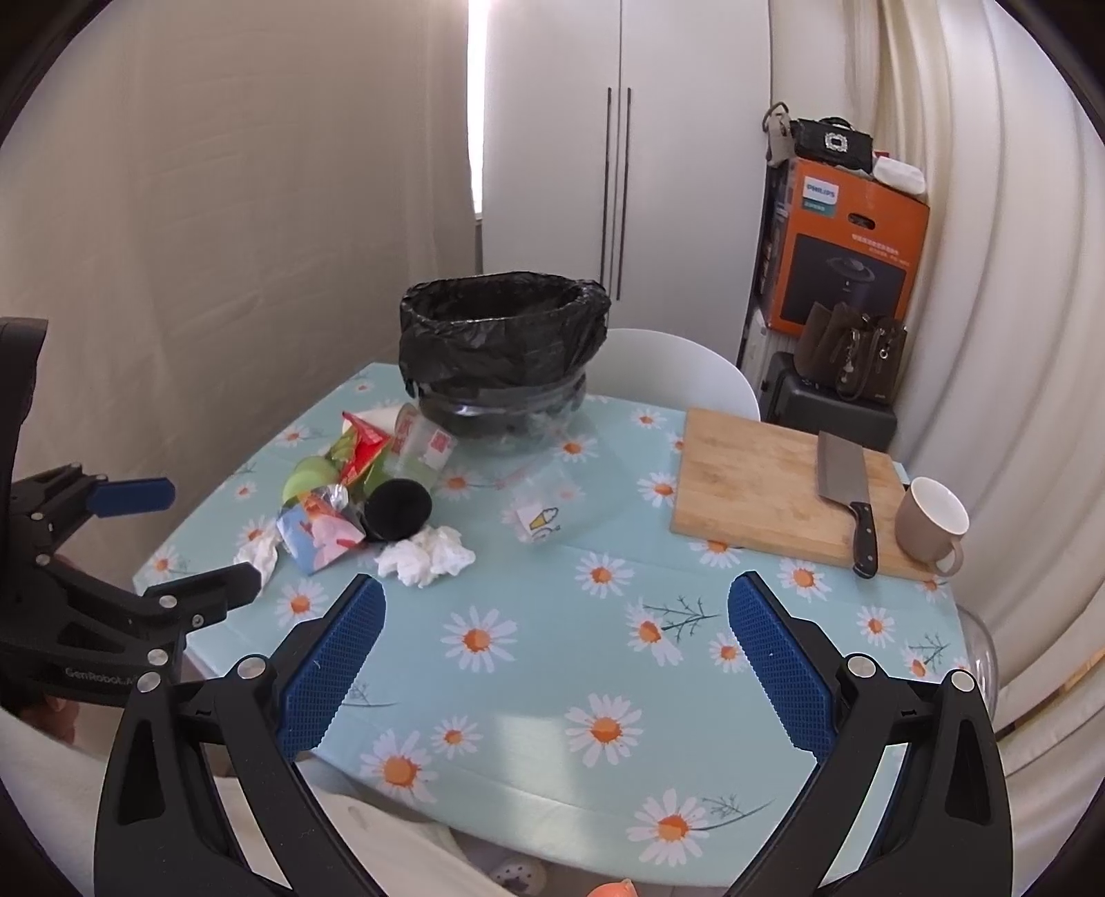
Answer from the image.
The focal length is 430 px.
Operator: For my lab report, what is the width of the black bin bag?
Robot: 22.3 cm wide.
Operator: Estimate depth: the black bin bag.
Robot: Maybe 42.6 cm.
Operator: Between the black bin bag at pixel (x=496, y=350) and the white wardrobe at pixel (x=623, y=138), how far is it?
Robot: ~118.5 cm
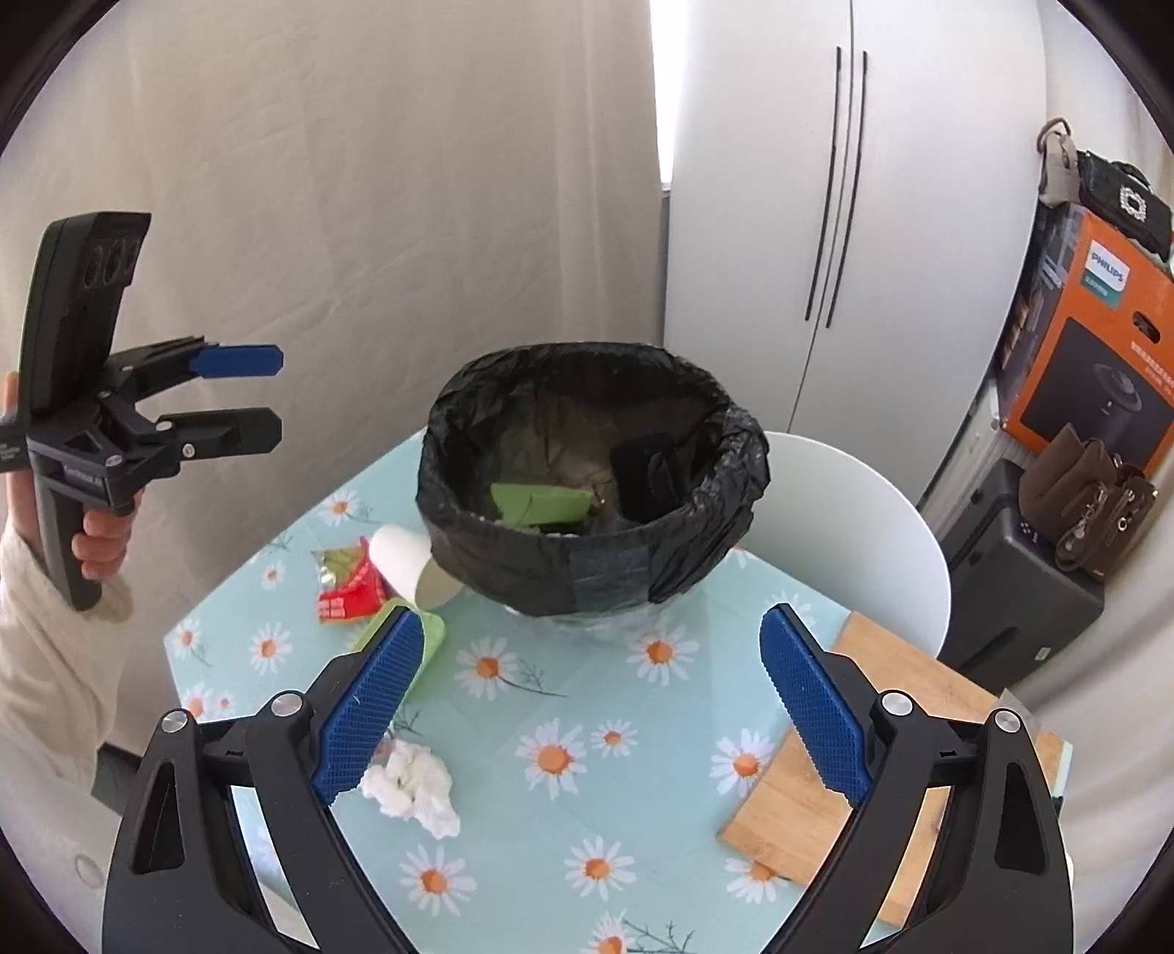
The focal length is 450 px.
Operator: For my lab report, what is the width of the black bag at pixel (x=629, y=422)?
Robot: 23.0 cm wide.
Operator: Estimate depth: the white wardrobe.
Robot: Maybe 72.9 cm.
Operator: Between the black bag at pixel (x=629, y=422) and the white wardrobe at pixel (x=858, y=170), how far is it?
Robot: ~95.7 cm
